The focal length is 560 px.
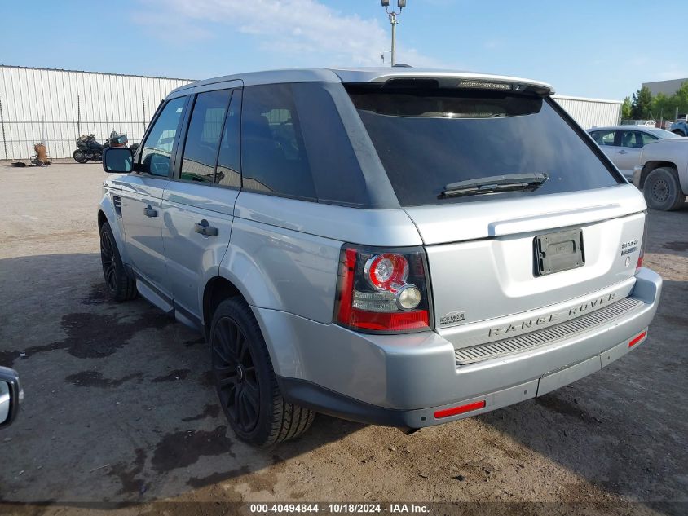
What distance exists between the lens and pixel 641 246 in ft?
9.78

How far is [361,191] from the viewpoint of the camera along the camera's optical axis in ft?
7.23

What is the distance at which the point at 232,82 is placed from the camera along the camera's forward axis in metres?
3.30

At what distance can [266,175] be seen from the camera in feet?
9.07

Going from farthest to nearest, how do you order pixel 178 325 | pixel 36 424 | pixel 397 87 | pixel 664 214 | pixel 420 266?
pixel 664 214 > pixel 178 325 > pixel 36 424 > pixel 397 87 > pixel 420 266

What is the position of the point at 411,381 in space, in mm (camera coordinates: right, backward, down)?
(251, -2072, 462)

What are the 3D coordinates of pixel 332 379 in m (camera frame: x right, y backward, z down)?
(-0.05, -2.30, 0.50)

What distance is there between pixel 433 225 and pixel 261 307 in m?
0.93

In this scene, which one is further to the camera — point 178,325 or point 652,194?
point 652,194

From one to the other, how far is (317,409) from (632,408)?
2.09m

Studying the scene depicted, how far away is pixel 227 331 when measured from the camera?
9.89ft

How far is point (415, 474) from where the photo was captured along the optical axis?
109 inches

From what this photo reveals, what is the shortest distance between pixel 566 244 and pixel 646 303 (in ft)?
2.60

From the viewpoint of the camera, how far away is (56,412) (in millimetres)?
3366

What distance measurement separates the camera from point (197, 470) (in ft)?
9.14

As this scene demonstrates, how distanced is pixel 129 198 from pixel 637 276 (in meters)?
3.71

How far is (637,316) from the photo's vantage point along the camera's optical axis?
2.80 m

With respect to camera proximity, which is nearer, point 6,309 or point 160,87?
point 6,309

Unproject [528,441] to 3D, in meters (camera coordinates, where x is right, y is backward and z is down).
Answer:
(1.01, -3.03, 1.00)

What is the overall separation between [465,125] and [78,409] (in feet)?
9.17

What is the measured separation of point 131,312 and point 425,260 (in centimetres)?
386

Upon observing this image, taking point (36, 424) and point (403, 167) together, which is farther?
point (36, 424)

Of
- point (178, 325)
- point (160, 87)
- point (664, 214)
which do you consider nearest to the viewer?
point (178, 325)
